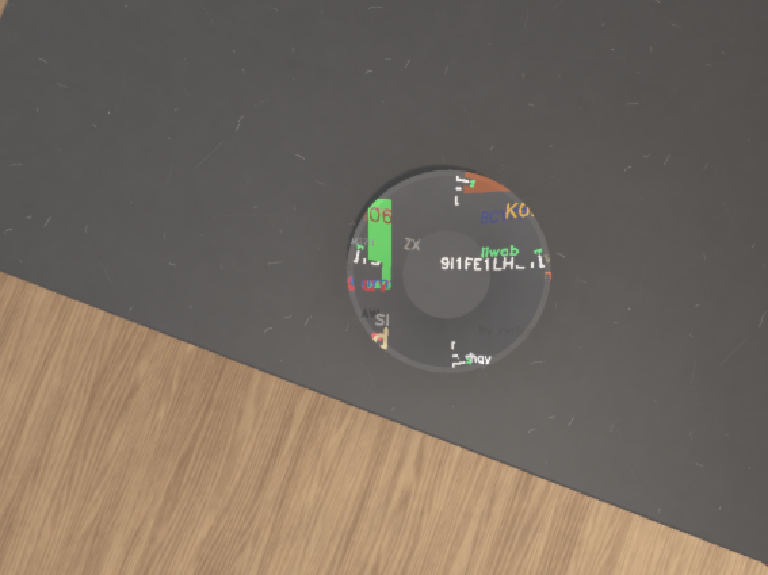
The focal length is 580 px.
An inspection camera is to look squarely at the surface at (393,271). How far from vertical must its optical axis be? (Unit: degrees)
45

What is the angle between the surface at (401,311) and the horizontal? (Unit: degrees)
45

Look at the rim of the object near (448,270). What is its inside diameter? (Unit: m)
0.121

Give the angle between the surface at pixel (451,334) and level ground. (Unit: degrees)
45

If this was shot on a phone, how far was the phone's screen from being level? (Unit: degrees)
5

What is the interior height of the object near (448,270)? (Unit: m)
0.031

